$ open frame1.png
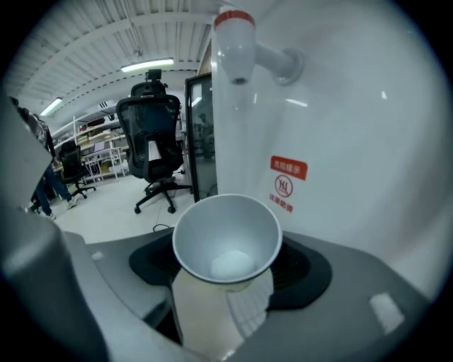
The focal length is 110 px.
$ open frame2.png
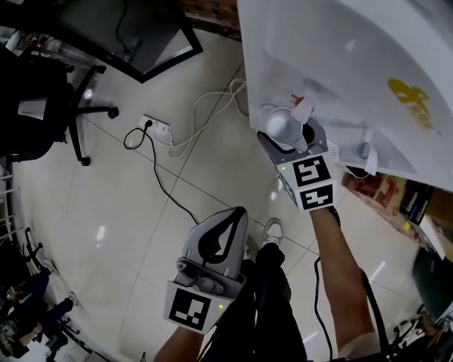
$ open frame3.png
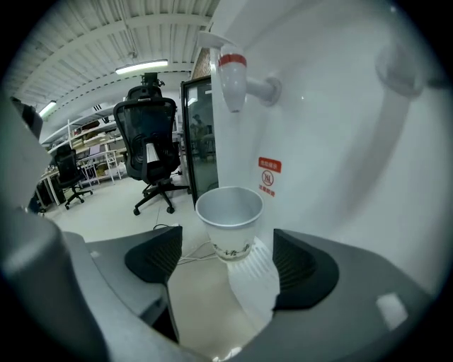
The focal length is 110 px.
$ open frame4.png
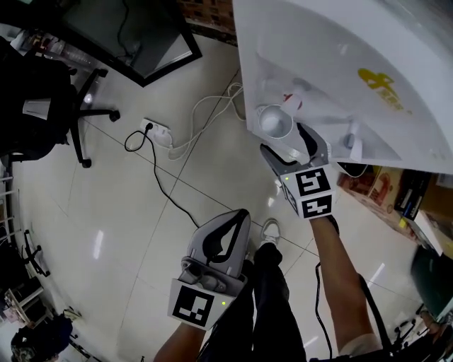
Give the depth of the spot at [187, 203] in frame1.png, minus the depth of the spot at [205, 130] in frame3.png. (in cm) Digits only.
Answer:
35.8
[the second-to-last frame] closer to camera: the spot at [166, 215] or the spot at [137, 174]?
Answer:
spot at [137, 174]
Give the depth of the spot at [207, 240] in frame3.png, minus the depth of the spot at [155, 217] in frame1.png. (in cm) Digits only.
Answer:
-16.2
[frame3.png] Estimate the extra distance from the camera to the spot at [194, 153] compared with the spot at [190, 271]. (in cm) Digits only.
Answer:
30.3
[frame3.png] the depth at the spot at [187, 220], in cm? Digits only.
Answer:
81.2
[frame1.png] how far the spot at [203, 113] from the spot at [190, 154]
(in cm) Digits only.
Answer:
29.4
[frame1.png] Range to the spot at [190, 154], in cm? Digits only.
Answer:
71.9
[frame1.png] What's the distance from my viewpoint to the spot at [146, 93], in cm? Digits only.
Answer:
53.9
